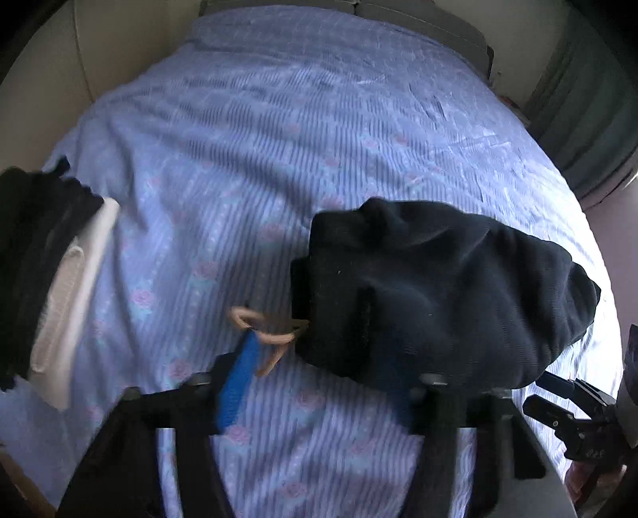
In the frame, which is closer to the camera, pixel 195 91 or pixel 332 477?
pixel 332 477

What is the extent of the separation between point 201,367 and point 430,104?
23.80 inches

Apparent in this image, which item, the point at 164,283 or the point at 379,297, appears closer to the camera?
the point at 379,297

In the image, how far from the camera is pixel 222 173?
243mm

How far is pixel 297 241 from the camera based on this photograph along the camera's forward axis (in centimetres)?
21.6

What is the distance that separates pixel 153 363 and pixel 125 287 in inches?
3.04

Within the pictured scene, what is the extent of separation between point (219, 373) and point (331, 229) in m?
0.106

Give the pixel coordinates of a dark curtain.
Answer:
(589, 119)

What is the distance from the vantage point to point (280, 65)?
39.9 cm

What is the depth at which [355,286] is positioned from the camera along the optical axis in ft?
0.455

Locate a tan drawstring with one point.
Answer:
(262, 334)

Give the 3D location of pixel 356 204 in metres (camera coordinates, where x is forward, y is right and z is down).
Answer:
(0.240, 0.043, -0.067)

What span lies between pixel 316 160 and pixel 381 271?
0.598 ft

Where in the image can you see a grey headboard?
(398,20)

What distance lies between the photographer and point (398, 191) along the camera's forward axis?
26.1cm

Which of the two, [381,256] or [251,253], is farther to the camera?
[251,253]

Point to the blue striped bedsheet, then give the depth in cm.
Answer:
(259, 159), 25.4 cm

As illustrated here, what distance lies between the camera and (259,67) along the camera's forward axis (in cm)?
38.4

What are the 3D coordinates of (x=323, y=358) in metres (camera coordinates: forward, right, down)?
(0.135, 0.005, 0.051)

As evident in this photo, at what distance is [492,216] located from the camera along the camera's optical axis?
272mm

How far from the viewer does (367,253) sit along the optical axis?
0.145 metres
